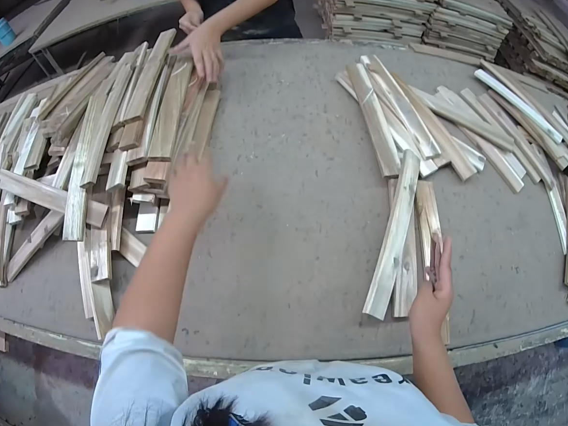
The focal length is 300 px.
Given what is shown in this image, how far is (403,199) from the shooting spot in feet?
1.919

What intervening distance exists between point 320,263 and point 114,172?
477 millimetres

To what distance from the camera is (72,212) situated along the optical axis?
0.525 metres

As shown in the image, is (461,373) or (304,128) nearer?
(304,128)

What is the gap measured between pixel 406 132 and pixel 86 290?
0.842 metres

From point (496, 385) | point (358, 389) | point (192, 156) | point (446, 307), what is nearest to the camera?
point (358, 389)

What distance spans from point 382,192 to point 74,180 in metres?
0.698

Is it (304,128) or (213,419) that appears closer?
(213,419)

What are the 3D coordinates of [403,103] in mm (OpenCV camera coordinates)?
(311, -294, 702)

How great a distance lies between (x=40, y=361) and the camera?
4.245ft

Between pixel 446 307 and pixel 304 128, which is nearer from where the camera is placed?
pixel 446 307

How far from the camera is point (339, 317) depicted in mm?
554

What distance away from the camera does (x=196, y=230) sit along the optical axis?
1.428ft

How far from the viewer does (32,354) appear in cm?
132.7

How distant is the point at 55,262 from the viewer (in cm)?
61.0

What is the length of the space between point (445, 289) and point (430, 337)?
7.4 centimetres

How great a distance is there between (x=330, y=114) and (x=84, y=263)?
0.702 m

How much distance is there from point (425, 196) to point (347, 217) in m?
0.197

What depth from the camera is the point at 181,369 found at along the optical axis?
303 millimetres

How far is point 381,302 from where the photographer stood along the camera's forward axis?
512mm

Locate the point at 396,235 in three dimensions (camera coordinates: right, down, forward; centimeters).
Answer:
(22.0, 4.2, 55.4)

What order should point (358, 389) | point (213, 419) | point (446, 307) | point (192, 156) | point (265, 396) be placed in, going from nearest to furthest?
point (213, 419)
point (265, 396)
point (358, 389)
point (446, 307)
point (192, 156)

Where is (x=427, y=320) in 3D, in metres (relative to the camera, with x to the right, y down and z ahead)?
(0.210, 0.153, 0.377)
